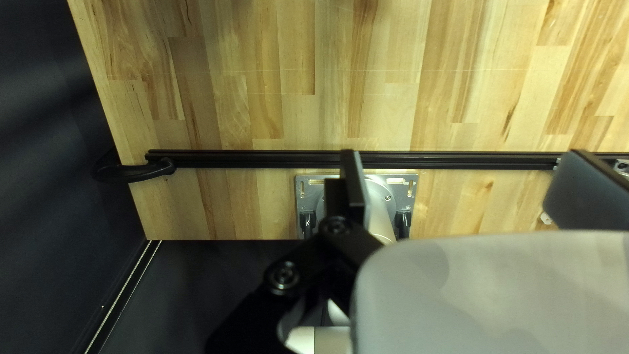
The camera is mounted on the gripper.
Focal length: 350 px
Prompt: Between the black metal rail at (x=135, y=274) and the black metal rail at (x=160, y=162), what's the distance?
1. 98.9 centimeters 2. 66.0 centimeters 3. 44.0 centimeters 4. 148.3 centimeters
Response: 3

